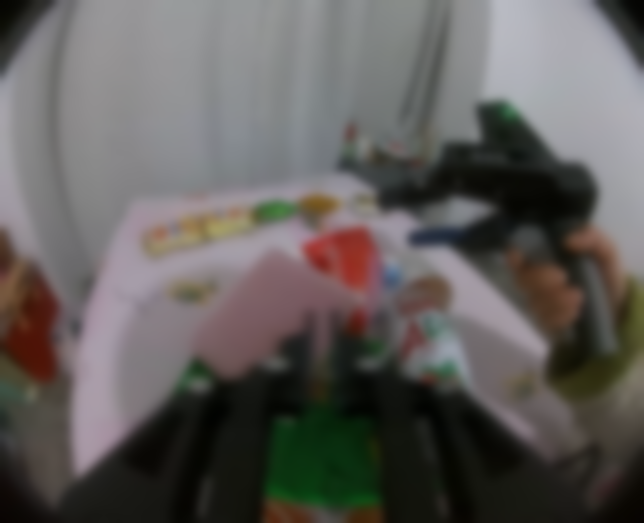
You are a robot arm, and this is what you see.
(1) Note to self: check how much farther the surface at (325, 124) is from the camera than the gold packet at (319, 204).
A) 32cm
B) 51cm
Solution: B) 51cm
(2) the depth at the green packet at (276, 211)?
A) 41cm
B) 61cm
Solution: A) 41cm
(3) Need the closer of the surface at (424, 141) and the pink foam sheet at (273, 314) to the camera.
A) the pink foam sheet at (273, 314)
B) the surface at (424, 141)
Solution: A) the pink foam sheet at (273, 314)
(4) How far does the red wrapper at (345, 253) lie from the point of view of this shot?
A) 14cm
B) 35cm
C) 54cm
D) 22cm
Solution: D) 22cm
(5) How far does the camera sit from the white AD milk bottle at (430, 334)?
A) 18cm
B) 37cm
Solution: A) 18cm
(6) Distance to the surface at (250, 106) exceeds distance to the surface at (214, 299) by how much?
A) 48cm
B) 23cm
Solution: A) 48cm
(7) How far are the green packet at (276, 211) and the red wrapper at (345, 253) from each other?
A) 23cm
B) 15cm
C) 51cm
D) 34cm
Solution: A) 23cm
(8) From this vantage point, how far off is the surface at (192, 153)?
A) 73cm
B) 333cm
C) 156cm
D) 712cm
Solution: A) 73cm
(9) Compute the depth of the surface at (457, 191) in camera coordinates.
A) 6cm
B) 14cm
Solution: B) 14cm
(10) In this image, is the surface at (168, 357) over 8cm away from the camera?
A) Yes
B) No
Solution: A) Yes
